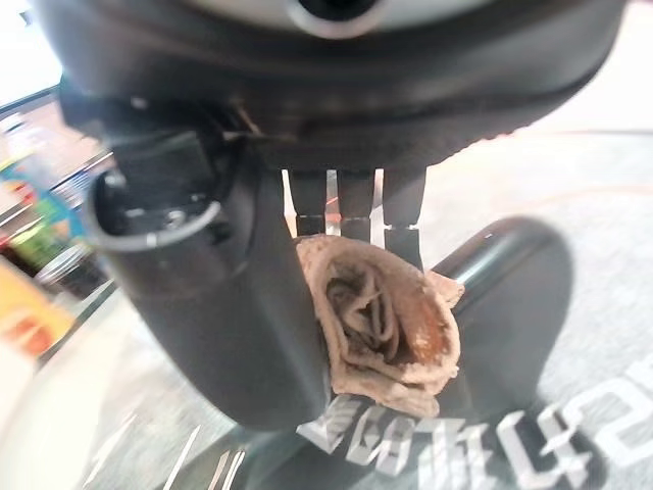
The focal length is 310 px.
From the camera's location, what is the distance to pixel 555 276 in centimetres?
16.7

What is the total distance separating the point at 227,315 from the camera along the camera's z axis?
0.056 meters

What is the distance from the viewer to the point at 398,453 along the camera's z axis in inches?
5.03

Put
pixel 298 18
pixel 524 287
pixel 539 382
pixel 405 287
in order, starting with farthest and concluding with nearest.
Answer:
pixel 524 287, pixel 539 382, pixel 405 287, pixel 298 18

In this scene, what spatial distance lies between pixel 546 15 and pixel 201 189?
55 millimetres

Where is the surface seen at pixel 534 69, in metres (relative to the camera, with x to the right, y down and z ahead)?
(0.031, -0.028, 0.046)

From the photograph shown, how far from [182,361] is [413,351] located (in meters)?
0.063

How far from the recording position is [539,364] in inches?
5.23

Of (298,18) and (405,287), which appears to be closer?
(298,18)

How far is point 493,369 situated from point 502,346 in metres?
0.014

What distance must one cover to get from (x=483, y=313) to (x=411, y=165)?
127 mm

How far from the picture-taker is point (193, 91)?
0.046m

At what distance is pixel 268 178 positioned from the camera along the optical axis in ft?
0.198

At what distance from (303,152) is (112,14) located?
1.33 inches

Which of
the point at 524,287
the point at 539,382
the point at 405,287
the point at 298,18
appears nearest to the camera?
the point at 298,18

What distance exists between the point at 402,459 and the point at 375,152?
0.123 meters

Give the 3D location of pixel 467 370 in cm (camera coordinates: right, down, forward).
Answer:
(6.7, 5.3, 14.5)

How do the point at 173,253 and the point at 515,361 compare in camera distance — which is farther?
the point at 515,361

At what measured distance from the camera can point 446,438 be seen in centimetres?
12.5

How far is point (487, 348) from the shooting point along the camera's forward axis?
0.491ft

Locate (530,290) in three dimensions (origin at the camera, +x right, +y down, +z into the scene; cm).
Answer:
(11.0, 1.9, 16.6)

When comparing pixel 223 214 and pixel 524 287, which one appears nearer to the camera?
pixel 223 214

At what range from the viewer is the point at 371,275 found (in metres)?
0.095
